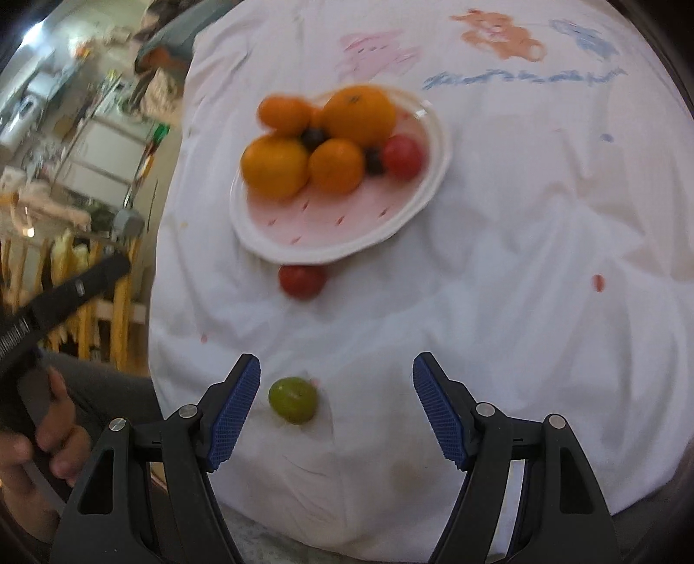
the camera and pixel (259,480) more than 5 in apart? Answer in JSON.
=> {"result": true}
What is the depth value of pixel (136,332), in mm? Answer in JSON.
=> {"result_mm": 1240}
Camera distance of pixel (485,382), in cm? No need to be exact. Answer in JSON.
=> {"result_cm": 12}
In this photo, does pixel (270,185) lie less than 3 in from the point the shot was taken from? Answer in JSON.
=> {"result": false}
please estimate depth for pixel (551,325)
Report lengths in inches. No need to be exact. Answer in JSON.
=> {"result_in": 4}
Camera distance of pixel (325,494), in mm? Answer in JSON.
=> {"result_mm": 140}
